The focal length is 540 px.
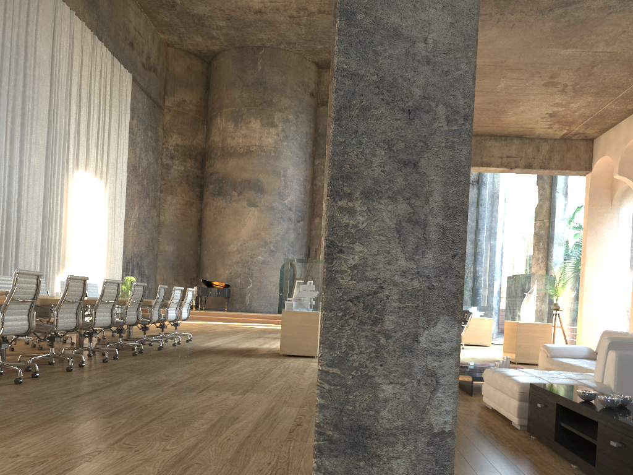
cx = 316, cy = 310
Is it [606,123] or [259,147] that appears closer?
[606,123]

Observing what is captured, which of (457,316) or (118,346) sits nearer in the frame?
(457,316)

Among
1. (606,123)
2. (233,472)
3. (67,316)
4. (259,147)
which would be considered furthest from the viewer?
(259,147)

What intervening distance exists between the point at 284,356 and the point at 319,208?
56.2ft

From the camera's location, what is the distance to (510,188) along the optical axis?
699 inches

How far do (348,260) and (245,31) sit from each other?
23.0 m

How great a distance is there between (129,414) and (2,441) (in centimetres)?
94

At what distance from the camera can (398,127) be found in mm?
1709

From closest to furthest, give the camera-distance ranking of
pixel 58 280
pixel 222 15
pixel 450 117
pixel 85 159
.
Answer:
pixel 450 117, pixel 58 280, pixel 85 159, pixel 222 15

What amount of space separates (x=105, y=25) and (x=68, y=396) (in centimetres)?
1715

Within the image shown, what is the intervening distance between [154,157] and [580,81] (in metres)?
18.9

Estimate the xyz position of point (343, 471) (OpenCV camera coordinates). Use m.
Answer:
(0.09, 0.51, 1.73)

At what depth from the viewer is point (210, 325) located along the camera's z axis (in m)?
17.0

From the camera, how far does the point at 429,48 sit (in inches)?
67.0

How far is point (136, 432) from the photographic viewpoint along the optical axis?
11.1 feet

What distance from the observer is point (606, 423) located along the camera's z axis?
8.97 feet

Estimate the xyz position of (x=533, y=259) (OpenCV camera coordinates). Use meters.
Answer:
(5.43, -1.29, 13.60)

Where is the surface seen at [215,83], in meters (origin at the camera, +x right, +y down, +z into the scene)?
(-4.44, -9.99, 23.85)

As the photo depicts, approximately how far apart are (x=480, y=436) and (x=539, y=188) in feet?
37.5

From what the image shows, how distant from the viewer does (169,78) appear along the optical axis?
23.4 metres

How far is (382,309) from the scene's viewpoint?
5.64 ft

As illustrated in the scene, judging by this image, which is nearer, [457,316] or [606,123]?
[457,316]

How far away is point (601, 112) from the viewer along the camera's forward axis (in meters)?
7.90
